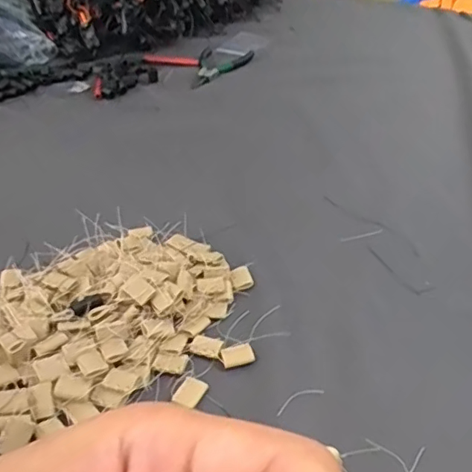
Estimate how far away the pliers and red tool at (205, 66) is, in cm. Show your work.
Edges: (144, 63), (253, 51)
True size across the view: about 16.7 cm
Apparent size = sqrt((253 - 144)^2 + (63 - 51)^2) = 110 px
Focal length: about 550 px
Distance = focal length * true size / apparent size = 550 * 16.7 / 110 = 83.5 cm
